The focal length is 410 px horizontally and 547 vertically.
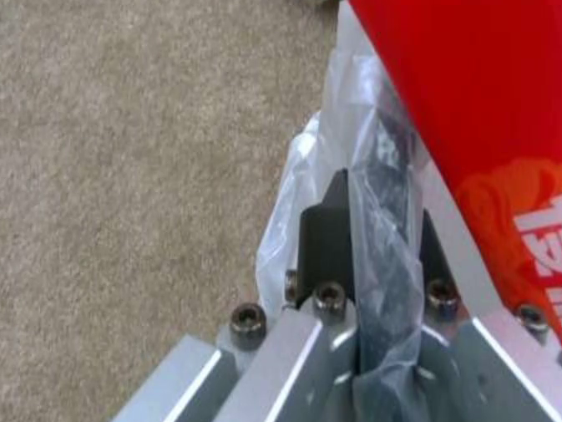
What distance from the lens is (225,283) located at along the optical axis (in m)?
0.337

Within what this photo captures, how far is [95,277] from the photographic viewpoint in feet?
1.091

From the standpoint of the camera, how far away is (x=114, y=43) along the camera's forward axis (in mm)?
391

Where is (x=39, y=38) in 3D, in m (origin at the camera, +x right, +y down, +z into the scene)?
(-0.218, -0.117, 0.387)

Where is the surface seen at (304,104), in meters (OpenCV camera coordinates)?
(0.023, -0.076, 0.387)

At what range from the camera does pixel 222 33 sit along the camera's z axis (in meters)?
0.402

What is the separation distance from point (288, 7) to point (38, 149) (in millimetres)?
248

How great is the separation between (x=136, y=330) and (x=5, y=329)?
93 millimetres

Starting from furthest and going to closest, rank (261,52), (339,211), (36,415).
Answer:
1. (261,52)
2. (36,415)
3. (339,211)

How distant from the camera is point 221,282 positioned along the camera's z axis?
337 mm

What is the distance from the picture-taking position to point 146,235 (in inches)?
13.55

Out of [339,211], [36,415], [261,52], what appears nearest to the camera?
[339,211]

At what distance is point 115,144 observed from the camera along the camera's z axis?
363 mm

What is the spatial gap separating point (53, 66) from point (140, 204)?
0.130m

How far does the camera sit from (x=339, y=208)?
0.410 ft

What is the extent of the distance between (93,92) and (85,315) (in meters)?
0.149

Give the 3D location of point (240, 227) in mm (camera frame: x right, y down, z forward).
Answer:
(-33, 11, 351)

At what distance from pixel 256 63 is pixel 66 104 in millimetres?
169

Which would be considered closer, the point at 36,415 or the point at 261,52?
the point at 36,415

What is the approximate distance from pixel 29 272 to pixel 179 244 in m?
0.112

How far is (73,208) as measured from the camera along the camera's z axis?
0.346 m

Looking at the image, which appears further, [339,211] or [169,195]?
[169,195]

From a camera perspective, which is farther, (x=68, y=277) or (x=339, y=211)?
(x=68, y=277)
